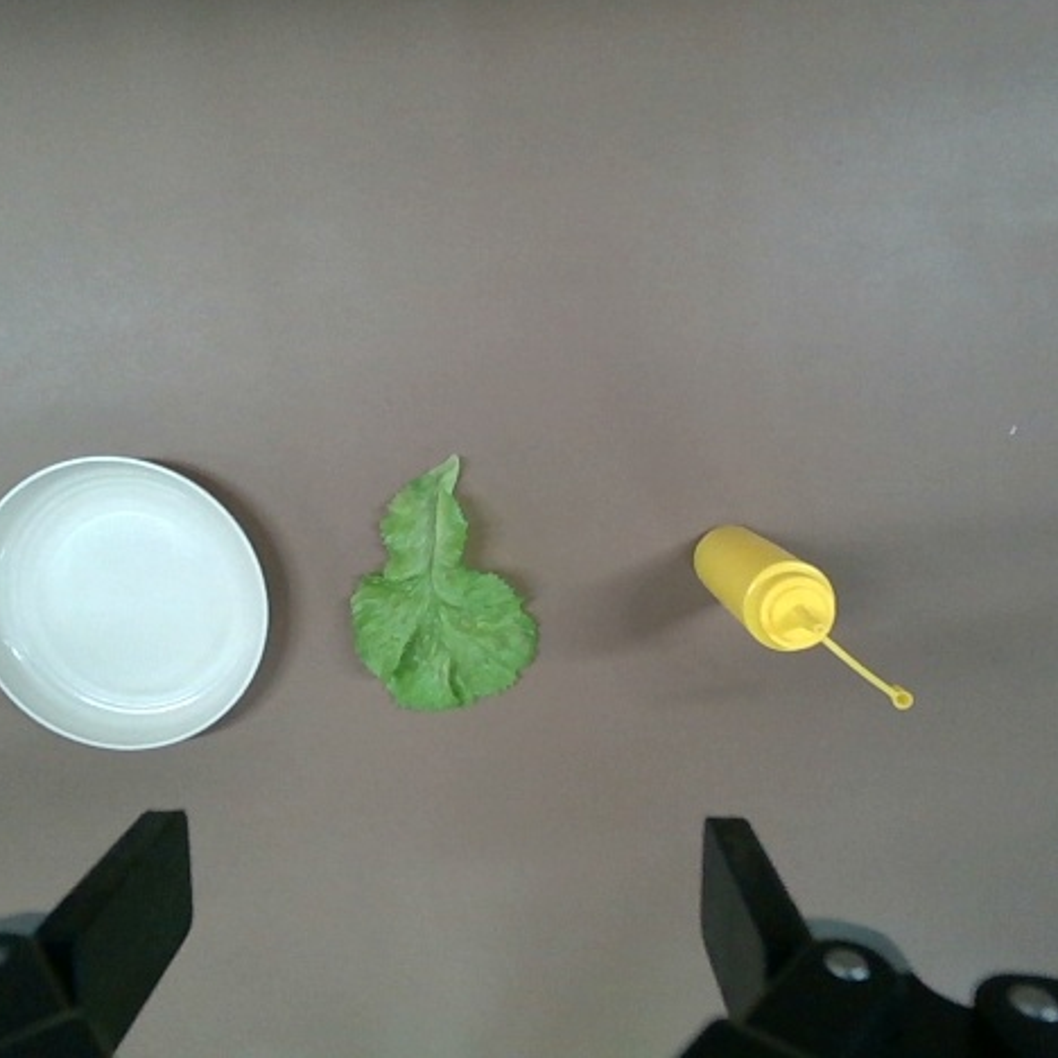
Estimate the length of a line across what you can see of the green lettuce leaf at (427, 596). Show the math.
Real size ≈ 14.1 cm
Endpoints: (387, 511), (476, 699)
Size in the image = sqrt((476 - 387)^2 + (699 - 511)^2) = 208 px
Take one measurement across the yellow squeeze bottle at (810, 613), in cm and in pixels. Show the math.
Real size ≈ 3.9 cm
Endpoints: (790, 649), (828, 583)
Size in the image = sqrt((828 - 790)^2 + (649 - 583)^2) = 76 px
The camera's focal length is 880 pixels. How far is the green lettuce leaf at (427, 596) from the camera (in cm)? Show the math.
Depth = focal length * real size / size in the image = 880 * 14.1 / 208 = 59.7 cm
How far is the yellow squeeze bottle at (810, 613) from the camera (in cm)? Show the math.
Depth = focal length * real size / size in the image = 880 * 3.9 / 76 = 45.2 cm
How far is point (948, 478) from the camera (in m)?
0.576
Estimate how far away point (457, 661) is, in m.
0.587
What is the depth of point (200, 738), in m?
0.610
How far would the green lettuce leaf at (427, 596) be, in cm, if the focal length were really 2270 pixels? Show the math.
Depth = focal length * real size / size in the image = 2270 * 14.1 / 208 = 153.9 cm
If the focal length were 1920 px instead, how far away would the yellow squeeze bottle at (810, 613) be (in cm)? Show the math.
Depth = focal length * real size / size in the image = 1920 * 3.9 / 76 = 98.5 cm
